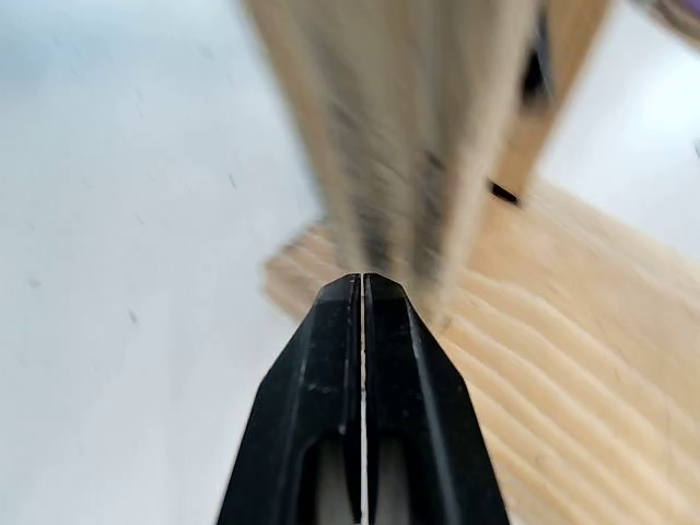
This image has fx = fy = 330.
Question: From this vantage point, how far off is the spot at 560,444? A rough figure will do. Don't use digits.
Answer: Thirteen centimetres

Question: Can you tell how far the spot at 166,478 is from the camera? A rough figure will do. Don't use digits.
Answer: Eleven centimetres

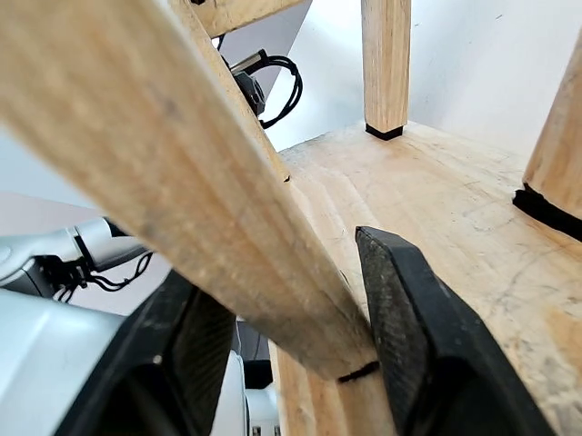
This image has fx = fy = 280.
Question: From this vantage point, how far off is the spot at 106,72? A rough figure will do. Don't use digits.
Answer: Four centimetres

Question: Can you tell how far the spot at 201,318 is from the camera? A rough figure will do. Don't use digits.
Answer: Six centimetres

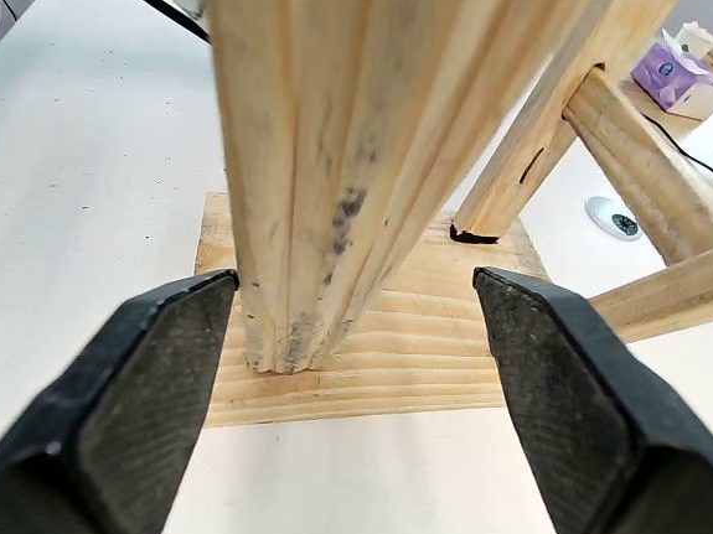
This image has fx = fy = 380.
Question: From this vantage point, how far off is the spot at 430,408? A rough figure will do. Don't use digits.
Answer: Twenty-one centimetres

Question: Can you tell how far the spot at 176,454 is from the camera? A rough figure will do. Don't use digits.
Answer: Seven centimetres

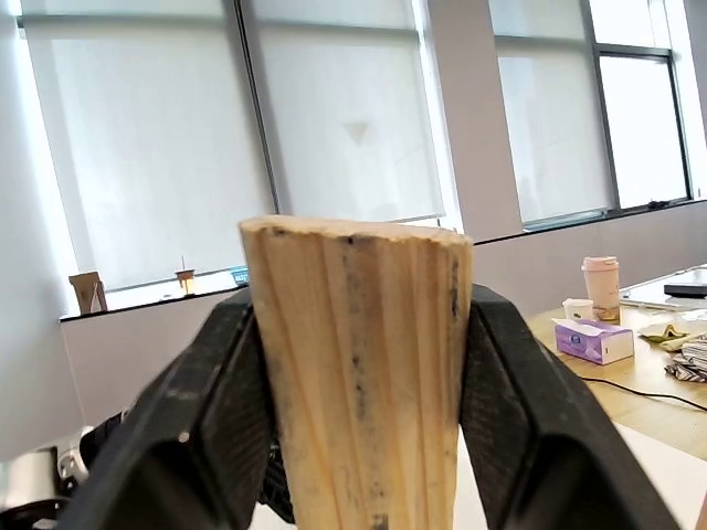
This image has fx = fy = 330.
Question: From this vantage point, how far off is the spot at 189,354? A rough figure will do. Don't use digits.
Answer: Six centimetres

Question: Can you tell how far the spot at 254,407 is from the camera? A rough figure will do. Don't use digits.
Answer: Seven centimetres

